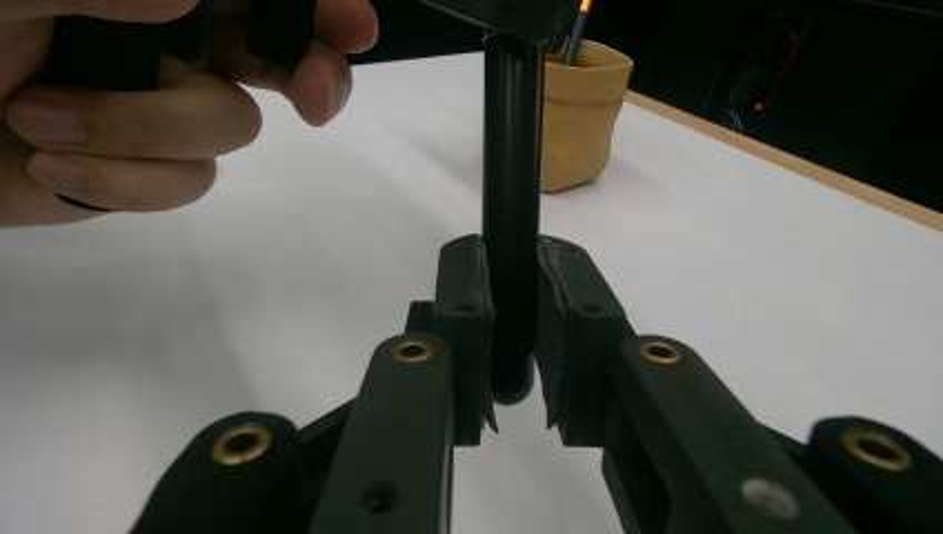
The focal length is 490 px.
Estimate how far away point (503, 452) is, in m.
0.158
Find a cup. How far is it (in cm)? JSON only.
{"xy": [588, 83], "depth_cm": 26.4}
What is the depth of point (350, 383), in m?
0.174
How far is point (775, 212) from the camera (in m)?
0.313
